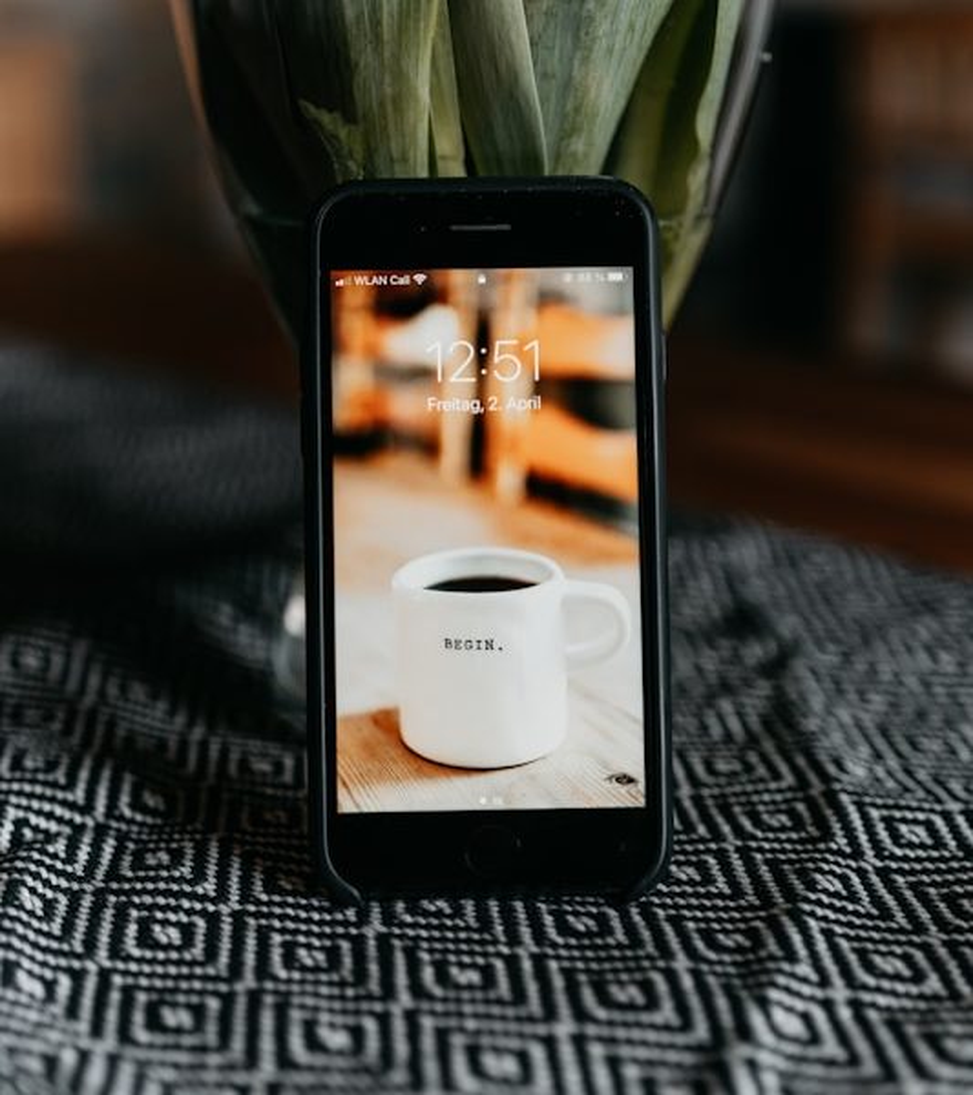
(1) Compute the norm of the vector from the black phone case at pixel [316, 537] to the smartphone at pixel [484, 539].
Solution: It comes to 0.035m.
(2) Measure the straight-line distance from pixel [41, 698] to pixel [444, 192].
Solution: Looks like 0.157m.
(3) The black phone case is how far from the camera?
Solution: Its depth is about 0.452m.
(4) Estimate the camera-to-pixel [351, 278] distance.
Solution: 0.458m or so.
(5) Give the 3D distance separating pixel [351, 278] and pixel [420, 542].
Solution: Best guess: 0.054m.
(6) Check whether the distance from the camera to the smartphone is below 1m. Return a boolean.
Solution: True
